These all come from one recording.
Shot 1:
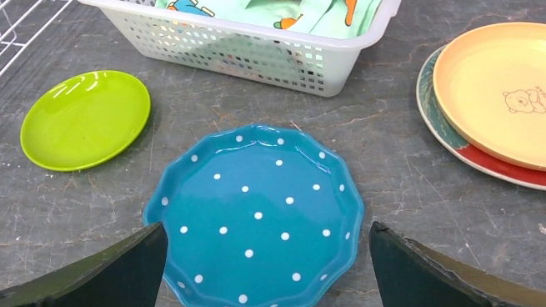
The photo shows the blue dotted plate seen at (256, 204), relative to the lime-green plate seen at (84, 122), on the right.
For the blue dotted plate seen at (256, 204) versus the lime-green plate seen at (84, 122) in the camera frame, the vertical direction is down.
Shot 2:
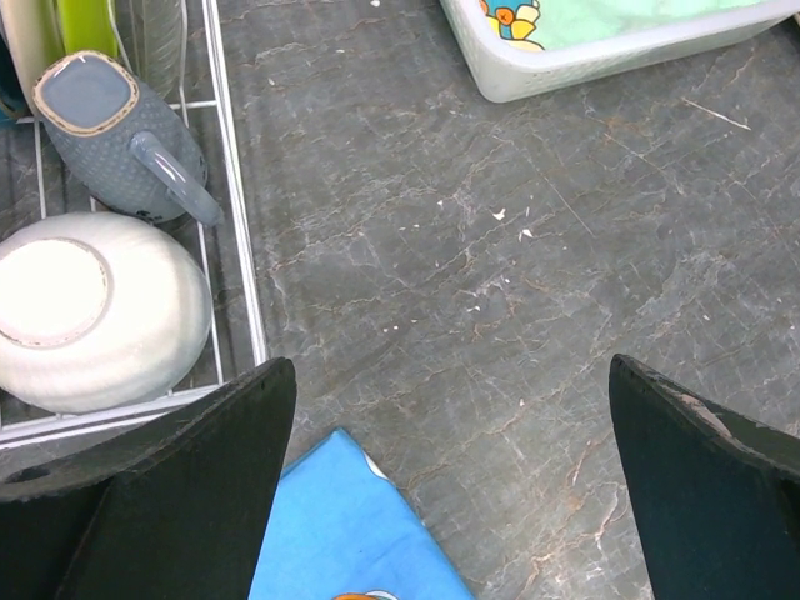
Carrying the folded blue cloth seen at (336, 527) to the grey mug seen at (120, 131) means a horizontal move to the left in the frame.
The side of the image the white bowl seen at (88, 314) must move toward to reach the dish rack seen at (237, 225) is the right.
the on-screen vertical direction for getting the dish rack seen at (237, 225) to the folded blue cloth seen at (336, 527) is down
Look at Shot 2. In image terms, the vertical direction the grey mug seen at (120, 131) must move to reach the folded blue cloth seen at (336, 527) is down.
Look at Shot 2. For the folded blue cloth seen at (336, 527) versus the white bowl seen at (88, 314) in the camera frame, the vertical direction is down.
